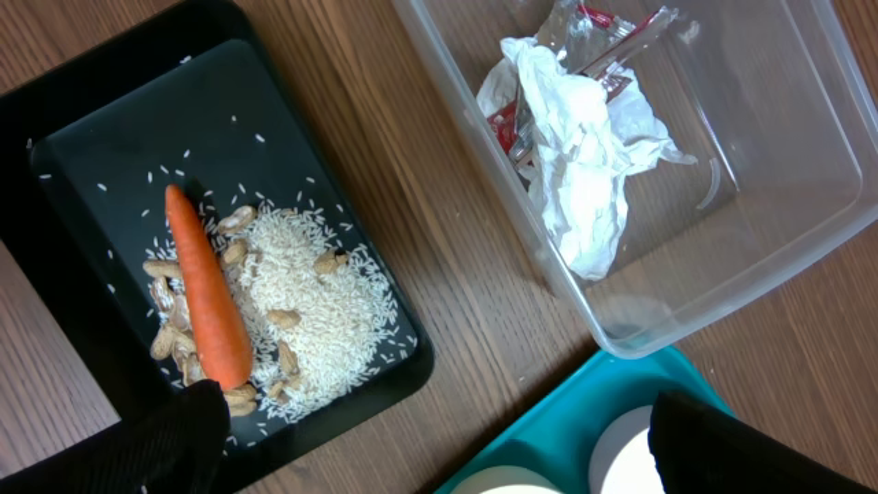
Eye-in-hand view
With the carrot and the teal tray at x=546, y=443 compared, the object at the greater distance from the fingertips is the teal tray.
Sliding the carrot over to the black tray at x=104, y=121 would move it in the image in this vertical direction: up.
In this photo, the way the black tray at x=104, y=121 must go, left or right, to reach the teal tray at x=546, y=443 is right.
